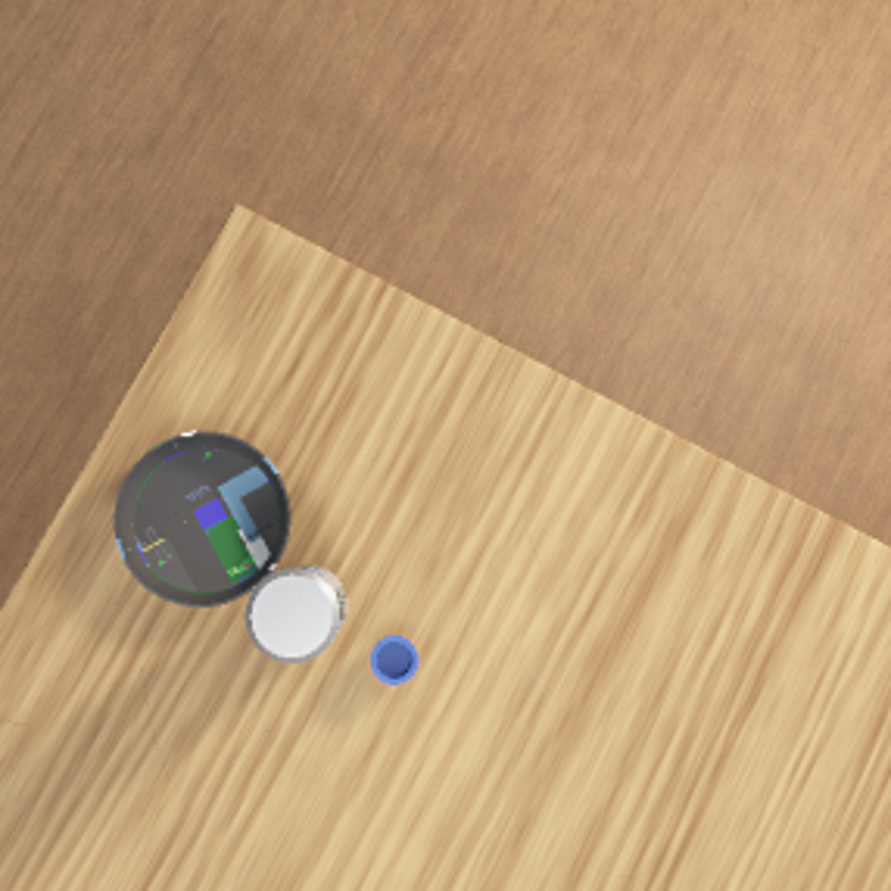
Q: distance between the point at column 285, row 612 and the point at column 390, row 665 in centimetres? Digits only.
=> 14.8
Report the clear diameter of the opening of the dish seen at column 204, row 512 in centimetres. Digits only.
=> 11.3
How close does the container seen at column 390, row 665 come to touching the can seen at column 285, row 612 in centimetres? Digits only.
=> 2.6
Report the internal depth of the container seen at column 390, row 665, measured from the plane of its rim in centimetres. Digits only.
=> 1.6
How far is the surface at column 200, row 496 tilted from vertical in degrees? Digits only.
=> 90
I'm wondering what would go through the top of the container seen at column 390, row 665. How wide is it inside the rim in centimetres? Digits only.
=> 2.4
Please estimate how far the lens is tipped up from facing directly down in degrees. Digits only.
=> 7
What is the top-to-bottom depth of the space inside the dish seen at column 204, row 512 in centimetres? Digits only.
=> 1.7
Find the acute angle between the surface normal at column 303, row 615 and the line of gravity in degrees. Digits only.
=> 0
